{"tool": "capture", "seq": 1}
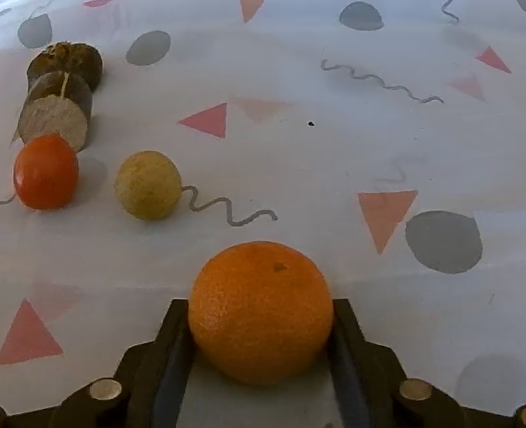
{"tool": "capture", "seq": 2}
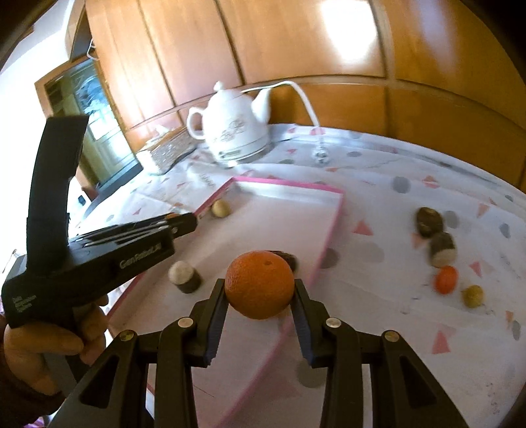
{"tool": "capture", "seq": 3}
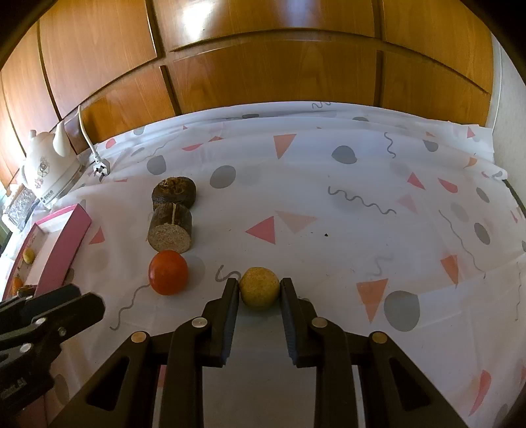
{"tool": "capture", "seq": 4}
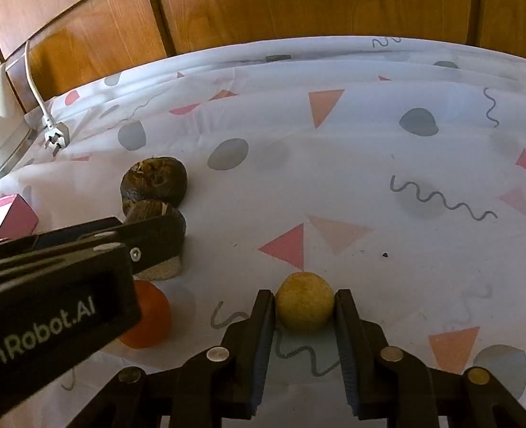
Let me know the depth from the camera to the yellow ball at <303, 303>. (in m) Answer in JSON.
{"answer_m": 0.104}
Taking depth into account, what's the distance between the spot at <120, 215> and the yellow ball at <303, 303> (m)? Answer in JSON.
{"answer_m": 0.142}
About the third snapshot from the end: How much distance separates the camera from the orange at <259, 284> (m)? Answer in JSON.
{"answer_m": 0.096}
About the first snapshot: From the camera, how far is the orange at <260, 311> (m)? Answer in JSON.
{"answer_m": 0.097}
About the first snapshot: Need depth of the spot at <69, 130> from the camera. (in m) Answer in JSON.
{"answer_m": 0.170}
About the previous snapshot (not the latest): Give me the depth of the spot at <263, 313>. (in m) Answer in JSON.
{"answer_m": 0.115}
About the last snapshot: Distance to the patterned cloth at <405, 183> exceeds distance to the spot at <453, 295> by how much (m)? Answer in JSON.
{"answer_m": 0.047}
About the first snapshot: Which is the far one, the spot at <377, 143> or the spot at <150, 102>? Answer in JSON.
{"answer": "spot at <150, 102>"}
